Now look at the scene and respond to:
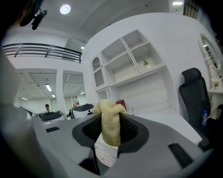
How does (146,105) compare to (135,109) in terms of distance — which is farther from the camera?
(135,109)

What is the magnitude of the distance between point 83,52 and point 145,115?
3052 millimetres

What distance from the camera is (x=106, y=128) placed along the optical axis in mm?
85

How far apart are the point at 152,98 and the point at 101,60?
0.936 m

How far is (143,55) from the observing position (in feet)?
2.079

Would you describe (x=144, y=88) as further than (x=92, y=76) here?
No

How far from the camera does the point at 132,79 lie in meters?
0.660

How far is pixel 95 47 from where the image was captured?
135.0cm

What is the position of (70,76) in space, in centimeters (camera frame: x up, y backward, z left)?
(53.1, -200.3, 191.8)

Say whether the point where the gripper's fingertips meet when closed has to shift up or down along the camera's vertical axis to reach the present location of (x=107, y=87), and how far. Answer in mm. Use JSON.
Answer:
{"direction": "up", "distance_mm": 59}

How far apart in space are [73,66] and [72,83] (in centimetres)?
150.0

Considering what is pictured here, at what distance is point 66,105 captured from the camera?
4656 mm

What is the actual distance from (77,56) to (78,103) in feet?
8.038

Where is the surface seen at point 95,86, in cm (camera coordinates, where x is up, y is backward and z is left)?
(2.9, -83.0, 26.1)

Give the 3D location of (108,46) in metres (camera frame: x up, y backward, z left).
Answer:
(0.673, -0.710, 0.062)

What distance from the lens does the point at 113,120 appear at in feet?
0.285

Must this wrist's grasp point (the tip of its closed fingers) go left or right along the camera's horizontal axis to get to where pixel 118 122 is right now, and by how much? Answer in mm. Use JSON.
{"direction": "right", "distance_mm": 19}

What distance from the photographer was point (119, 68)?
34.45 inches

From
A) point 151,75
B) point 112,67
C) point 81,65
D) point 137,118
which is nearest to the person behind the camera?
point 137,118

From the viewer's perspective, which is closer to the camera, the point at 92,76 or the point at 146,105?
the point at 146,105

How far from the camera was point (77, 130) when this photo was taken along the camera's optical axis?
0.039m

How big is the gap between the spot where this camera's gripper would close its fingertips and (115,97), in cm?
63.5

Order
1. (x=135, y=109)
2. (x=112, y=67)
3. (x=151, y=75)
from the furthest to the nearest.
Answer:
(x=112, y=67)
(x=135, y=109)
(x=151, y=75)

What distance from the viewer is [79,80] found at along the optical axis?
279.4 cm

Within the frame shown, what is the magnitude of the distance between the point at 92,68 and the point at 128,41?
0.762 meters

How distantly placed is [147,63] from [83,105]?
133.5 cm

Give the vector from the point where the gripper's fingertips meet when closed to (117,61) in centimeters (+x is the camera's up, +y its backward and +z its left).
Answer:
(43.5, -58.7, -8.6)
